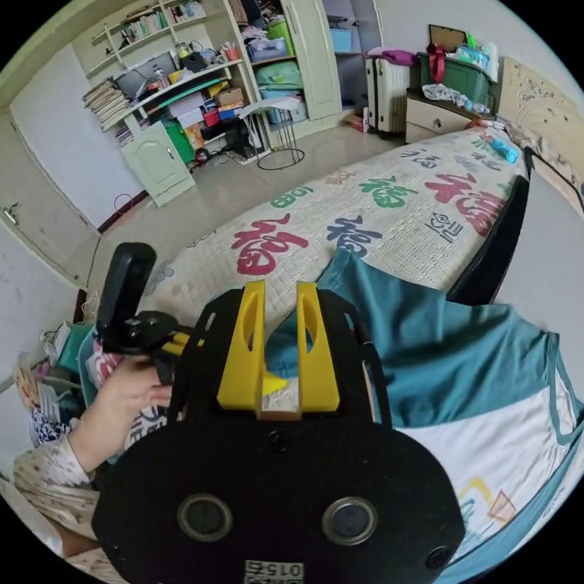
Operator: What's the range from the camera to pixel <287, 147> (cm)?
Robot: 207
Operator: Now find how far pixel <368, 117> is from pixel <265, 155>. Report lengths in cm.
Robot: 138
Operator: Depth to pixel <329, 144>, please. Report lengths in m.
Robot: 1.94
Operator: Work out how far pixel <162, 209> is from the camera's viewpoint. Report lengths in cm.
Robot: 192
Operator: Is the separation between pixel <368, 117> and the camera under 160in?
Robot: Yep.
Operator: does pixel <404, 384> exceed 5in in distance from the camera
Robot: Yep.
